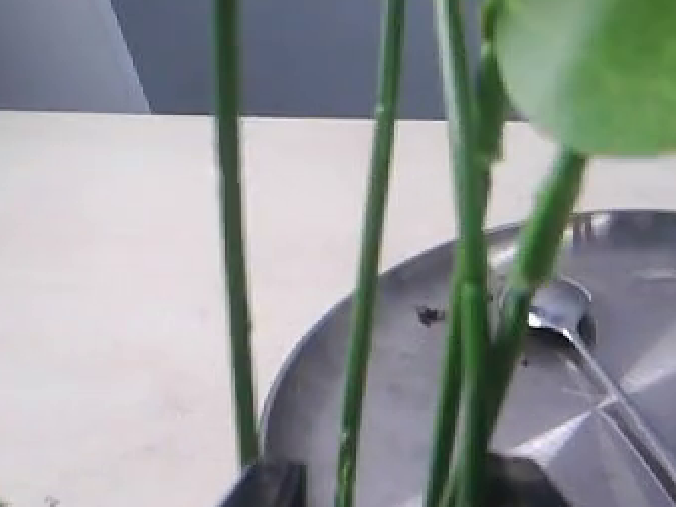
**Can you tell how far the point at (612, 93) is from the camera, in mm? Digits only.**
94

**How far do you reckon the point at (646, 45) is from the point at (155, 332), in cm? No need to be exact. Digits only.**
44

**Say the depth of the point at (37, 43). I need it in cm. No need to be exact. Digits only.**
141

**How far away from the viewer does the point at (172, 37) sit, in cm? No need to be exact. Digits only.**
117

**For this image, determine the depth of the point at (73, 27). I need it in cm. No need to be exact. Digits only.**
135

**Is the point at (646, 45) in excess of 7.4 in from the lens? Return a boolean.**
False

